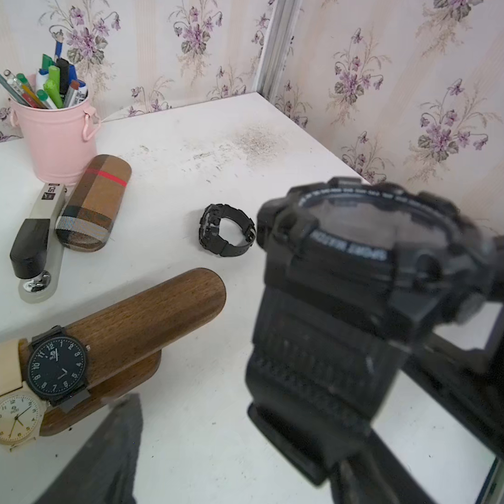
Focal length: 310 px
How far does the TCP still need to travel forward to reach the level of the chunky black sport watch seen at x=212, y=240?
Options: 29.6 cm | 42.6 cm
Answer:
29.6 cm
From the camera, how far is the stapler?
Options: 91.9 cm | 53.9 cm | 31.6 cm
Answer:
31.6 cm
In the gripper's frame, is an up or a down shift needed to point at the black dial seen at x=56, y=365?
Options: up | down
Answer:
down
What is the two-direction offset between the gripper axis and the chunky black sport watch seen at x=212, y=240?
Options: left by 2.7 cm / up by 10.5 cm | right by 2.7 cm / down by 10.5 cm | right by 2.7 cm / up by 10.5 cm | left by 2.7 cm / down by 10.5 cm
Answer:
left by 2.7 cm / down by 10.5 cm
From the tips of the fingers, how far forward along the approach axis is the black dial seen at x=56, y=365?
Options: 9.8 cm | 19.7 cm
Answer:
9.8 cm
